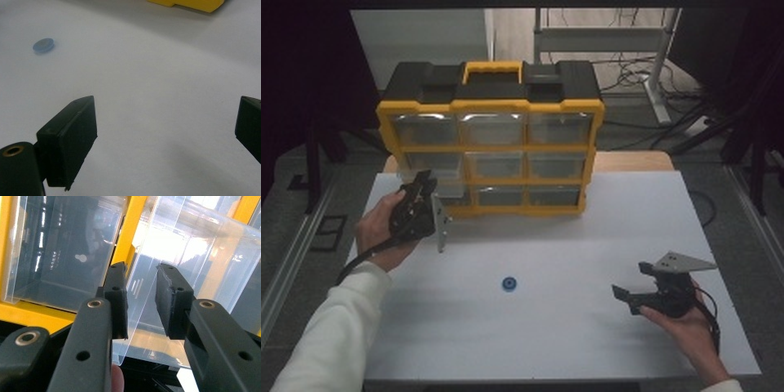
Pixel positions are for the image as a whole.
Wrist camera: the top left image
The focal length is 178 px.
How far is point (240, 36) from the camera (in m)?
0.223
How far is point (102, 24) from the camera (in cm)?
27.5
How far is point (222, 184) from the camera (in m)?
0.129
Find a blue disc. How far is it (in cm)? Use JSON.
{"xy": [43, 45], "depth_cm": 25.0}
